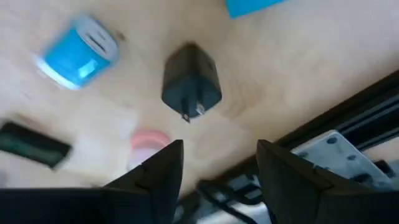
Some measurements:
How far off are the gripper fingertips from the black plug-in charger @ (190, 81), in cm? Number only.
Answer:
4.2
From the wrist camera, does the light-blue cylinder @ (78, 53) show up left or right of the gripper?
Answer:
left
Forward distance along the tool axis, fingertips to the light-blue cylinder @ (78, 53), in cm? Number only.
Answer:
2.3
